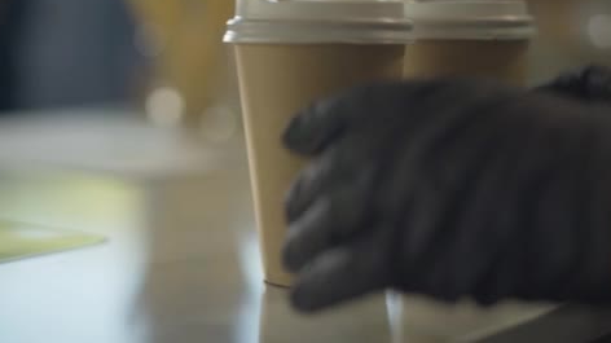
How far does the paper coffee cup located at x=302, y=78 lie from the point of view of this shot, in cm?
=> approx. 74.7 centimetres
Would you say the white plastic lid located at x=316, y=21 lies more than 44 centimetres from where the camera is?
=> yes
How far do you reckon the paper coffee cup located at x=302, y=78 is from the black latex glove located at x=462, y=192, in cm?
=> approx. 12.2 centimetres
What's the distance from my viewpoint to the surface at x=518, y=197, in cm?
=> approx. 66.0 centimetres
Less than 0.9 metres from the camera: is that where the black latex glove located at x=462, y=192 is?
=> yes
